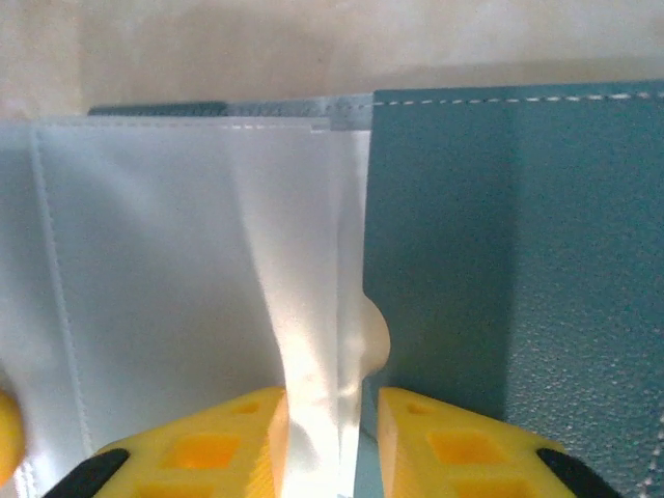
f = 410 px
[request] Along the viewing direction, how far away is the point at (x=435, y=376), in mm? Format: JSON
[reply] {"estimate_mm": 88}
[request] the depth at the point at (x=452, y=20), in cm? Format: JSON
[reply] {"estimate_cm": 8.1}
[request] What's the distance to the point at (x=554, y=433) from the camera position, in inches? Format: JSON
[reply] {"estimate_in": 3.1}
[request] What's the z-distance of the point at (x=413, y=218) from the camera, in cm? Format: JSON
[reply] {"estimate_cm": 8.6}
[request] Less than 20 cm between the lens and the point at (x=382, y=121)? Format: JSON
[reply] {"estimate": true}
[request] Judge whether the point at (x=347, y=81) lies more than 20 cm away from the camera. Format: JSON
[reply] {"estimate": false}
